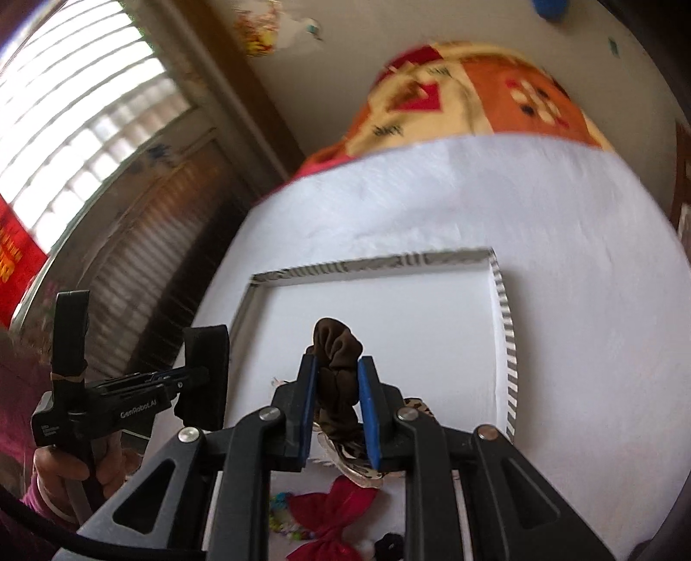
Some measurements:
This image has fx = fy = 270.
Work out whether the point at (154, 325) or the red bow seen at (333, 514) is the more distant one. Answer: Looks like the point at (154, 325).
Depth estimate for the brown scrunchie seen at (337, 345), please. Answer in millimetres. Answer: Estimated at 120mm.
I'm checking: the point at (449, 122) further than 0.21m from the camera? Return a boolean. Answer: True
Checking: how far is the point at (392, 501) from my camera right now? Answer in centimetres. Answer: Approximately 18.1cm.
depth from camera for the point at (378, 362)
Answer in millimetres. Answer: The depth is 268mm.
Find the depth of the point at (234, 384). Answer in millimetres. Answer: 323mm.
